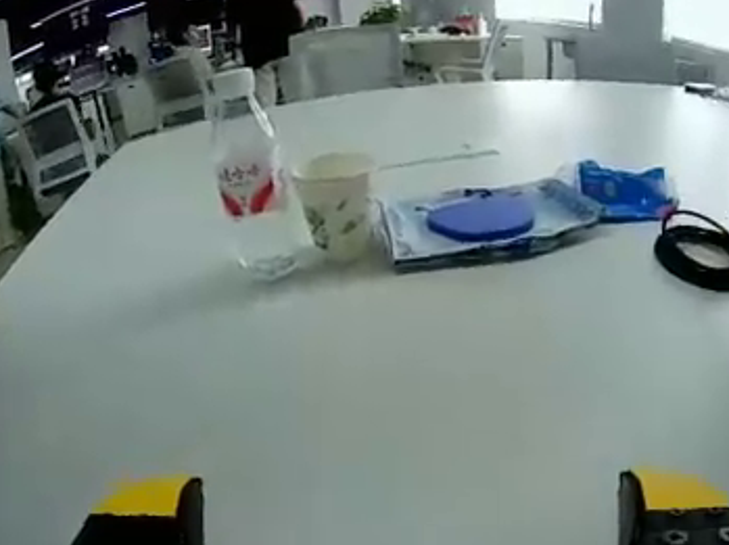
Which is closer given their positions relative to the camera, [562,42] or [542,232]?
[542,232]

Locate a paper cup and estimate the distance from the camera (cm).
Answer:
[337,201], 35.3 cm

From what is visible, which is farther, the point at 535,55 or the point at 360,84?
the point at 535,55

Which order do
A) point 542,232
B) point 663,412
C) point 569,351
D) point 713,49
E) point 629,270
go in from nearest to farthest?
point 663,412 → point 569,351 → point 629,270 → point 542,232 → point 713,49

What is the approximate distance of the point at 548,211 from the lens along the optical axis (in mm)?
419

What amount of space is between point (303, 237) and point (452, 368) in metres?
0.227

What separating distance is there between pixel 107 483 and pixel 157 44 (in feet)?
9.940

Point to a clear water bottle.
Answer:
(239,178)

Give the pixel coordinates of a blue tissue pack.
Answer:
[621,184]

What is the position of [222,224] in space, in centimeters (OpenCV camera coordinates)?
(-16.7, -5.6, 49.5)

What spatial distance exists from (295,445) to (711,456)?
0.790 ft

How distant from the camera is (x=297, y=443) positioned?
0.235 meters

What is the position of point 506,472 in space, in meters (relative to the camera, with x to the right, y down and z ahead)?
(0.071, 0.103, 0.201)

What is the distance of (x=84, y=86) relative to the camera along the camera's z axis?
108.01 inches

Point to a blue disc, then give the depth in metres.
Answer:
(481, 218), 0.407 metres

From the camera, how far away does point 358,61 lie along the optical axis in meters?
1.639

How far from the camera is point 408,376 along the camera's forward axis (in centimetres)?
26.9

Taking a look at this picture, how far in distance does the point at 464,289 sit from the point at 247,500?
0.223 m

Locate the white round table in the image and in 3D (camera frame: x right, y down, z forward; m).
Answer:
(420,416), at (0.031, 0.083, 0.242)

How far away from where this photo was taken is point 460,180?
525mm

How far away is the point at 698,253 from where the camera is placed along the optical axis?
0.339 meters

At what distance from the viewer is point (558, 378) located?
0.248 m

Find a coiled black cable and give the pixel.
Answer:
[704, 247]
